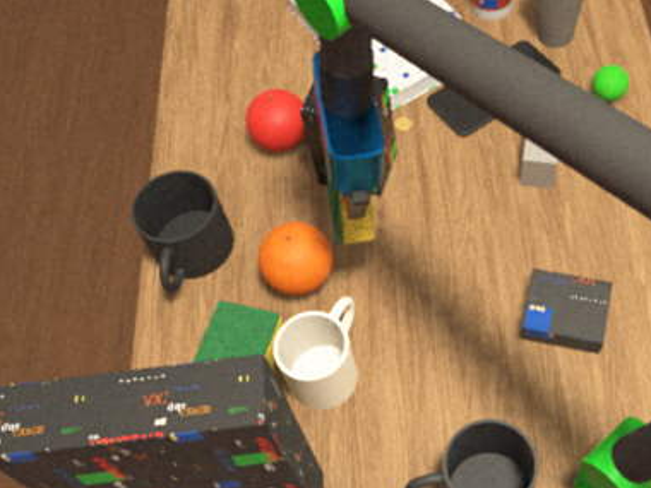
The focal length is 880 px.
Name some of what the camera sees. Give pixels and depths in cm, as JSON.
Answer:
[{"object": "box", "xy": [566, 310], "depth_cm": 86.2}, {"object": "mug", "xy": [316, 355], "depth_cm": 90.4}, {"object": "ball", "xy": [610, 83], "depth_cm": 99.4}]

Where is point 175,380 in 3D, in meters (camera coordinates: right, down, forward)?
(-0.101, 0.093, 0.608)

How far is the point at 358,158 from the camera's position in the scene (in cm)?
69.3

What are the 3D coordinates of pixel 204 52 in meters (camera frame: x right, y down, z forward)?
(-0.155, -0.248, 1.160)

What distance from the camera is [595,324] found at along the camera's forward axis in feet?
2.787

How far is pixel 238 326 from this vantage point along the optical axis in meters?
0.895

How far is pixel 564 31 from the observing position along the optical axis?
1.055m

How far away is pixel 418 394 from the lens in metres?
0.869

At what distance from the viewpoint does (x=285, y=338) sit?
855 mm

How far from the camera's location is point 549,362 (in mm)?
866

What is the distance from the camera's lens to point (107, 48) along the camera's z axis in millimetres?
2186
